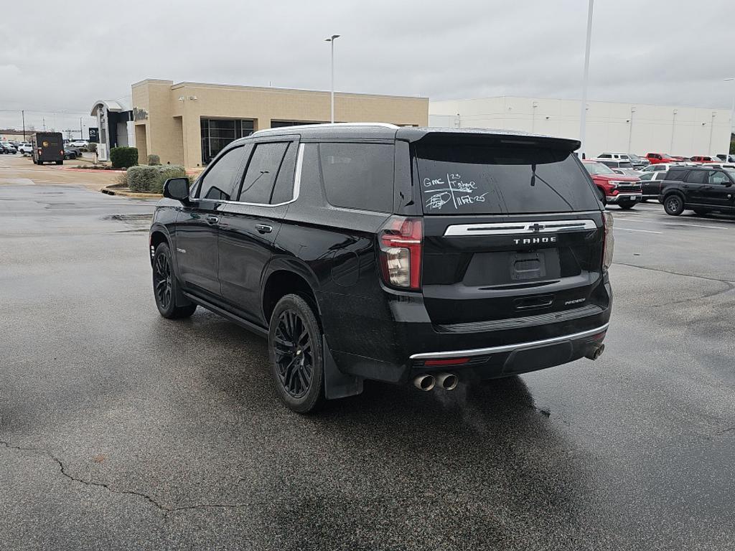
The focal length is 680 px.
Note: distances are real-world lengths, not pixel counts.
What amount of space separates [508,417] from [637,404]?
1074 millimetres

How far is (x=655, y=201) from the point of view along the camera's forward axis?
102 feet

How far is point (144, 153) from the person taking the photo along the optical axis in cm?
5591

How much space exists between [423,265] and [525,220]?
2.52 ft

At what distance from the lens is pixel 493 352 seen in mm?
3957

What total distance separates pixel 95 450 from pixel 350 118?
164ft

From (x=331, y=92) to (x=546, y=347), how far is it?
48.1m

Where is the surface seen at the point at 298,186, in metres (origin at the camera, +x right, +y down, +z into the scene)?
(-0.49, -0.63, 4.75)

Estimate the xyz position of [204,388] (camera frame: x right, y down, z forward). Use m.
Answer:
(-1.24, 0.86, 5.14)

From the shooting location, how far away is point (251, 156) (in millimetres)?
5523

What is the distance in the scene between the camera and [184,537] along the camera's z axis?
3.18 meters

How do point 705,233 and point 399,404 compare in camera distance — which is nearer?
point 399,404

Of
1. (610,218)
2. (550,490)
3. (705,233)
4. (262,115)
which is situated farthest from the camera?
(262,115)

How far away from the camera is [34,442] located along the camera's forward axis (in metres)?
4.14

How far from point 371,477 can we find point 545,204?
199cm

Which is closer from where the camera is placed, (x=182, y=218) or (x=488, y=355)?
(x=488, y=355)

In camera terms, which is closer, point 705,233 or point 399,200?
point 399,200

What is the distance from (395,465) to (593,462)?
119 centimetres

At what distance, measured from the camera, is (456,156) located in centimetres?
405

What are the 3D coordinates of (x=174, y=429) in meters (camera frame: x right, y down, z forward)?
(-1.25, 1.00, 4.39)

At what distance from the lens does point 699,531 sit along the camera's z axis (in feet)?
10.8

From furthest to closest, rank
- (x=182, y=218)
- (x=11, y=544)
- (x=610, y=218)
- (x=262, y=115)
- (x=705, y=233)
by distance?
(x=262, y=115) > (x=705, y=233) > (x=182, y=218) > (x=610, y=218) > (x=11, y=544)

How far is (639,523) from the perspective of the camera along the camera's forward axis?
11.0ft
